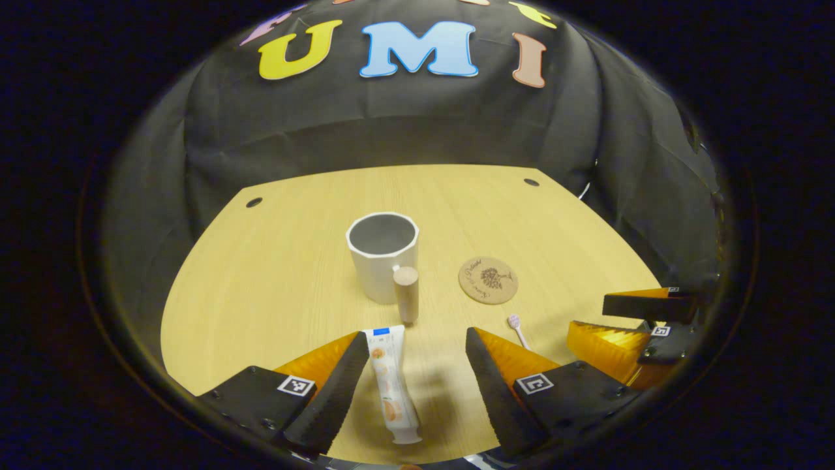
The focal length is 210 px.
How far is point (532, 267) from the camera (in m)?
0.322
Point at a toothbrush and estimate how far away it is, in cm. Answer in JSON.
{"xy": [514, 322], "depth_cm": 23.7}
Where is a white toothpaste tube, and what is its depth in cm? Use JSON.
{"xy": [383, 338], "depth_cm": 21.9}
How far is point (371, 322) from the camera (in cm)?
24.3
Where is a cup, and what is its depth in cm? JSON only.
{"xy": [381, 235], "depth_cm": 27.2}
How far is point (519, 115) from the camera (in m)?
0.572
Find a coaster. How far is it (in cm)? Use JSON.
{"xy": [488, 281], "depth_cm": 29.6}
